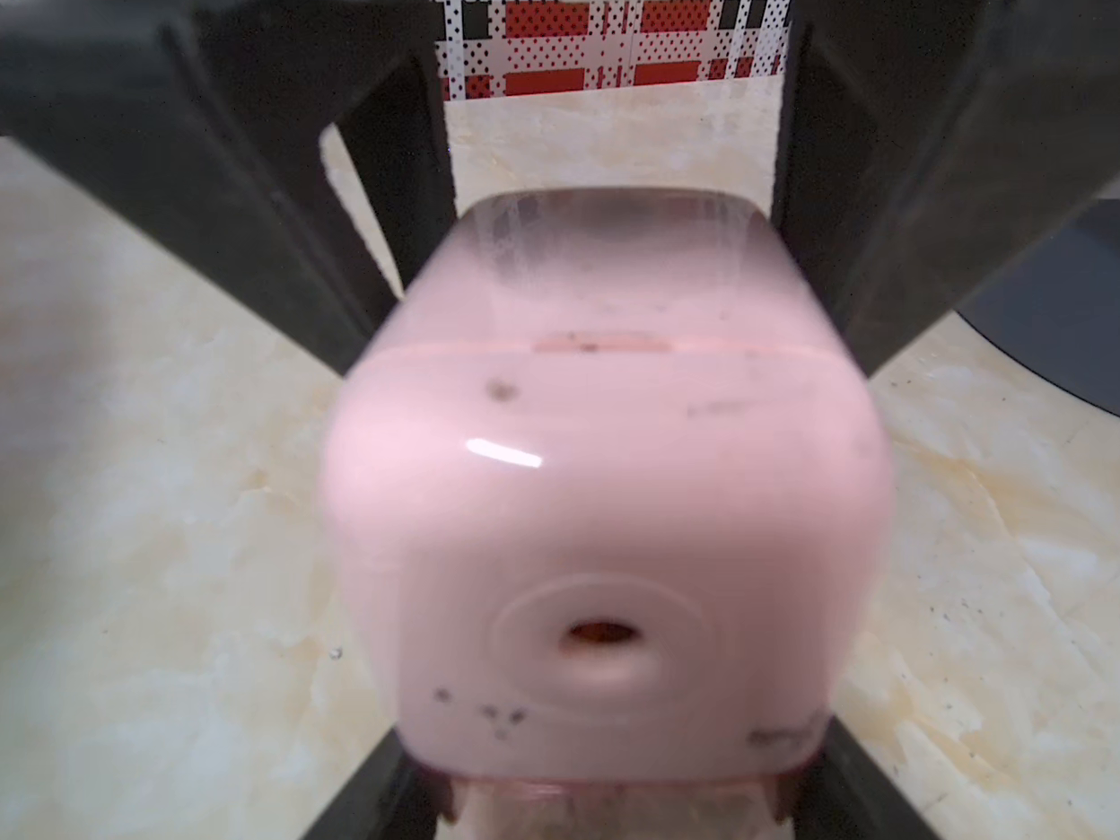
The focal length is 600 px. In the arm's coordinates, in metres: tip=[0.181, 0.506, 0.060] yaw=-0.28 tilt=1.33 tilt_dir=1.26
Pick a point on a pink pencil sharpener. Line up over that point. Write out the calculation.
Pink pencil sharpener: at (610, 487)
Where the gripper would land: (611, 758)
Offset right in the picture ≈ -0.008 m
Offset up in the picture ≈ -0.008 m (measured parallel to the ground, though from here the point appears above the landing spot)
Picture right, in the arm's axes = (cos(yaw), sin(yaw)) = (cos(-0.28), sin(-0.28)) = (0.961, -0.276)
Picture up, in the arm's axes = (-sin(yaw), cos(yaw)) = (0.276, 0.961)
Move = offset right · picture right + offset up · picture up = -0.008 · (0.961, -0.276) + (-0.008) · (0.276, 0.961) = (-0.010, -0.005) m
Goal = tip + move = (0.181, 0.506) + (-0.010, -0.005) = (0.171, 0.501) m
Distance to move = √((-0.010)² + (-0.005)²) = 0.011 m
Lined up already (within 0.02 m)? 0.011 < 0.02, so yes
